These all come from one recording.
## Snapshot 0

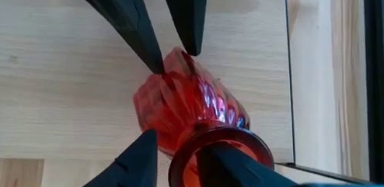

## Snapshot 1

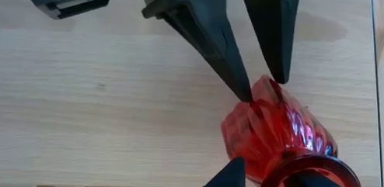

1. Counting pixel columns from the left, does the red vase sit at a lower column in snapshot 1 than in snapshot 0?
no
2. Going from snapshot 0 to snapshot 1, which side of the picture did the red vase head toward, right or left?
right
